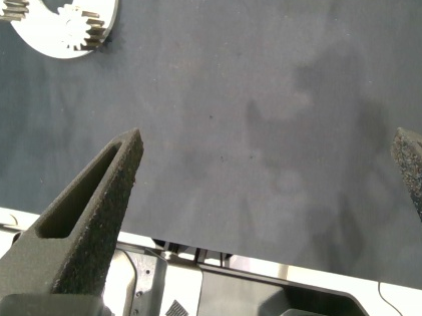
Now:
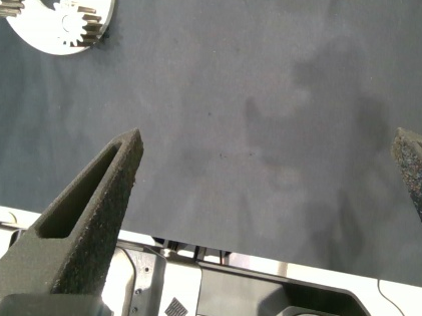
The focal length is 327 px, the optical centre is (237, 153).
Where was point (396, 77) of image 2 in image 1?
[395, 81]
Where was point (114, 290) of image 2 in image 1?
[115, 293]
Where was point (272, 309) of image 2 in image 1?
[272, 312]
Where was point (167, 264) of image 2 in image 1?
[168, 266]
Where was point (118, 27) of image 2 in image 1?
[121, 31]
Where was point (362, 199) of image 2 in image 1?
[362, 201]
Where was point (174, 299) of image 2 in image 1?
[175, 301]
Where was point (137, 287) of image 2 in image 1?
[138, 289]
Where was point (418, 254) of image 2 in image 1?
[418, 256]
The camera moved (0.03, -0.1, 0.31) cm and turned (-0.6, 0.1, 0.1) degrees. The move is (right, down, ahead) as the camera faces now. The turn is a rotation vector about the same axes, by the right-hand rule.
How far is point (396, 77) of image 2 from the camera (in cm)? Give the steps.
Match in image 1: (395, 81)
Lens distortion: small
With the camera's turn undone = (395, 81) rotated by (0.6, -0.1, -0.1) degrees = (395, 77)
Parallax in x = 395 - 396 = -1 px, too small to triangulate
Depth by eye ≈ 28.1 cm
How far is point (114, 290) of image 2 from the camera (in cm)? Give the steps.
Match in image 1: (115, 293)
Lens distortion: small
With the camera's turn undone = (115, 293) rotated by (0.6, -0.1, -0.1) degrees = (115, 289)
Parallax in x = 115 - 114 = 1 px, too small to triangulate
Depth by eye ≈ 47.7 cm
